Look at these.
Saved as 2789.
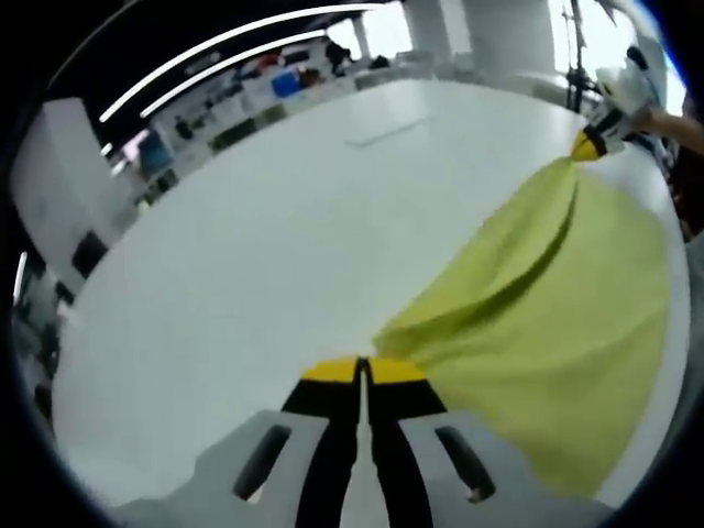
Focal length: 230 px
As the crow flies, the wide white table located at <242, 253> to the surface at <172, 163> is 2039 millimetres.
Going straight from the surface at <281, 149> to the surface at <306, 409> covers 538 millimetres.
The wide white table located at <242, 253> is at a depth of 248 millimetres.
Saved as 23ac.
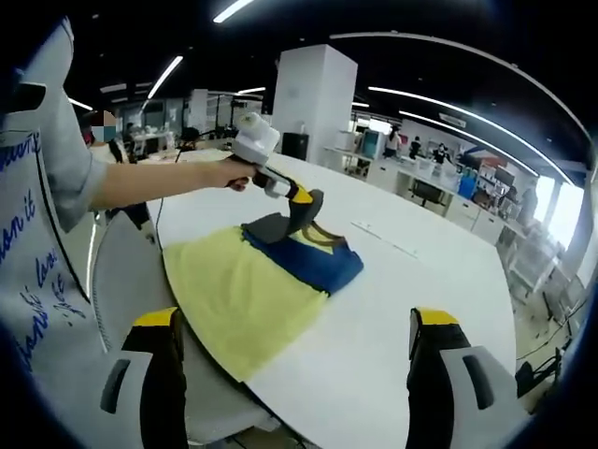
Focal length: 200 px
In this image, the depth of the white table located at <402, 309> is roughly 361 millimetres.
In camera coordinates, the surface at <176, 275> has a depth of 365 millimetres.
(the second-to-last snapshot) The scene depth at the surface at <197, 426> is 119 millimetres.
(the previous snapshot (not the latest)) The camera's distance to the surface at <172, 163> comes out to 1402 millimetres.
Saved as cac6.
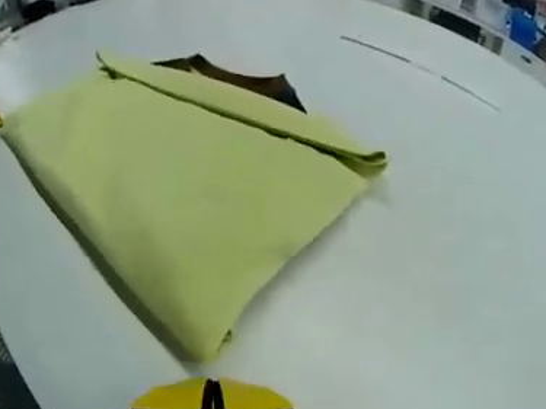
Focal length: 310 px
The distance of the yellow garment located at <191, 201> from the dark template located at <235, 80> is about 160 millimetres.
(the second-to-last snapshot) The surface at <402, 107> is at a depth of 4880 millimetres.
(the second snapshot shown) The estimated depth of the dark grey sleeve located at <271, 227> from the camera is 572 millimetres.
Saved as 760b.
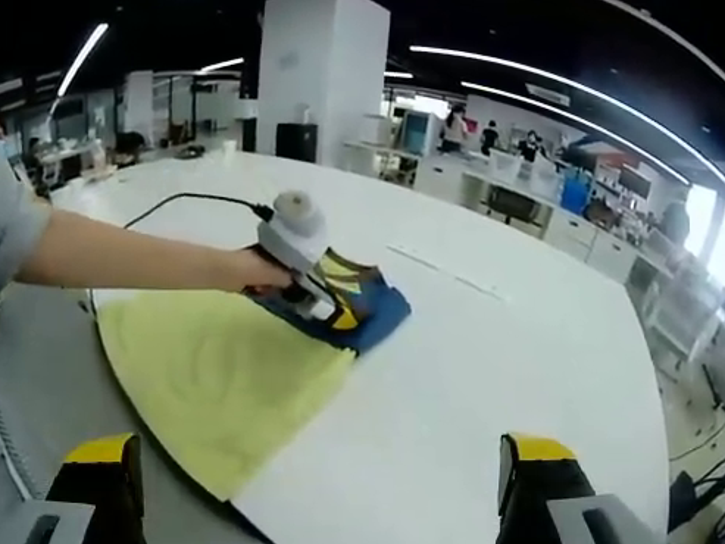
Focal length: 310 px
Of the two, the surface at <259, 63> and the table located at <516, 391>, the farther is the surface at <259, 63>.
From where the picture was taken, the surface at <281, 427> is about 280 millimetres away.
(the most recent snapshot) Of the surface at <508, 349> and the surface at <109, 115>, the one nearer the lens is the surface at <508, 349>.
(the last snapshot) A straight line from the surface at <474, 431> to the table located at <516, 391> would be 109 millimetres long.
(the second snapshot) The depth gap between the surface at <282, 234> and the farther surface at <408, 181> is 2123 millimetres.
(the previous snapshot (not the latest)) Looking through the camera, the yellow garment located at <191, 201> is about 184 millimetres away.
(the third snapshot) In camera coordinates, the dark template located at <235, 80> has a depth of 287 millimetres.
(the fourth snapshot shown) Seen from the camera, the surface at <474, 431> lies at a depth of 312 millimetres.
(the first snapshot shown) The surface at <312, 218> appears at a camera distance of 259 millimetres.
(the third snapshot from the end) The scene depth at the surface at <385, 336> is 302 millimetres.
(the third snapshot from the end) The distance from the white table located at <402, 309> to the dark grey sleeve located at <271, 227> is 410 millimetres.
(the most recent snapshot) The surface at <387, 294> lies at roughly 513 millimetres from the camera.
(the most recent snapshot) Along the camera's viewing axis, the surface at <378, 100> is 3310 millimetres out.
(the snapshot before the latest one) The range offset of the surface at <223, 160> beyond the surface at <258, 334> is 77 millimetres.
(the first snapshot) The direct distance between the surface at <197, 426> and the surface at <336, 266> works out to 192 millimetres.
